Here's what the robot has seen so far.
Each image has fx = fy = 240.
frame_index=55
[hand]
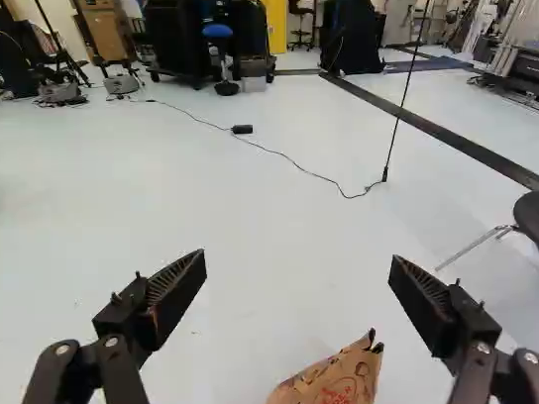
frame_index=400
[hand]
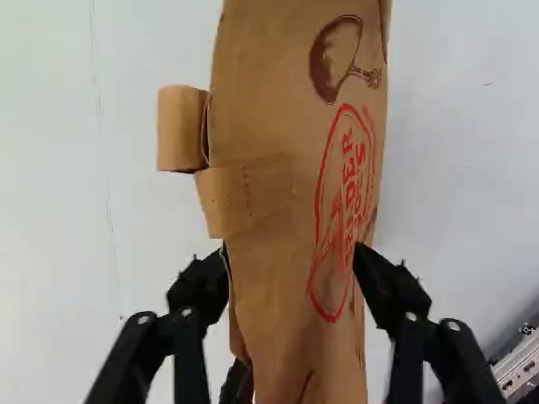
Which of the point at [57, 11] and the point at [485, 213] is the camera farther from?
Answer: The point at [57, 11]
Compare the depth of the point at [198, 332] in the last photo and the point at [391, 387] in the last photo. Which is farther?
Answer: The point at [198, 332] in the last photo
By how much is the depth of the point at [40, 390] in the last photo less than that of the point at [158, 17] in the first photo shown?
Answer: 2.14 metres
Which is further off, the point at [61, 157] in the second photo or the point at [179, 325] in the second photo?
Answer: The point at [61, 157] in the second photo
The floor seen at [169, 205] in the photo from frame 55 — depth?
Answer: 1.58 metres
